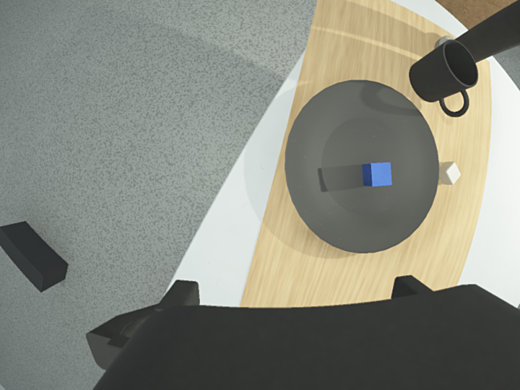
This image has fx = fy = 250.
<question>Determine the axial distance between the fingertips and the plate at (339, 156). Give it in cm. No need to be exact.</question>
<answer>25 cm</answer>
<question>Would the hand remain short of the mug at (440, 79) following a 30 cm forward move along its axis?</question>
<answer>No</answer>
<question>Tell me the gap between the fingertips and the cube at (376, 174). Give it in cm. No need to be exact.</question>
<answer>26 cm</answer>
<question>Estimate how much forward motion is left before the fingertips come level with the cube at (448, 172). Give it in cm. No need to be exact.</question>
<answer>22 cm</answer>
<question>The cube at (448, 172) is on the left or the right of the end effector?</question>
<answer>Right</answer>
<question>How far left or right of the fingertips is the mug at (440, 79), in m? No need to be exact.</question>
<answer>Right 0.24 m</answer>
